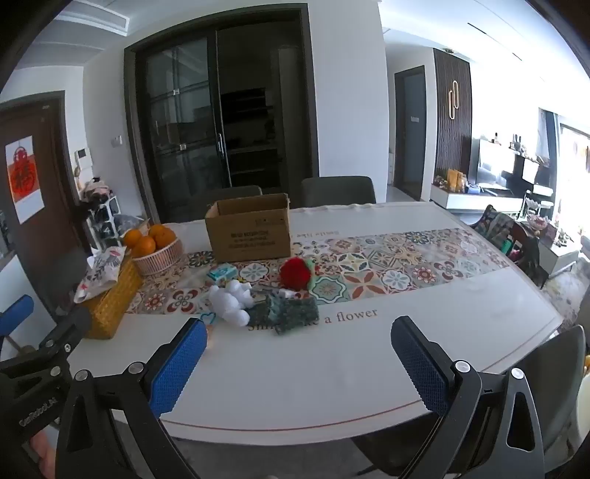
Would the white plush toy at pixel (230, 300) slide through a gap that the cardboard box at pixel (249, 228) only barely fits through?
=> yes
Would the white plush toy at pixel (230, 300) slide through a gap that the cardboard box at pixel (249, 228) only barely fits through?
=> yes
